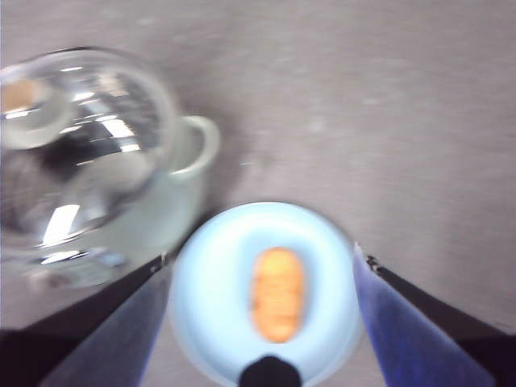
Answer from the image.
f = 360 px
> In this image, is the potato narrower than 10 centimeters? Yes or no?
yes
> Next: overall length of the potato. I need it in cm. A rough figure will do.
In real life, the potato is about 9 centimeters long.
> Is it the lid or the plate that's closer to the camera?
Between the lid and the plate, the one closer to the camera is the plate.
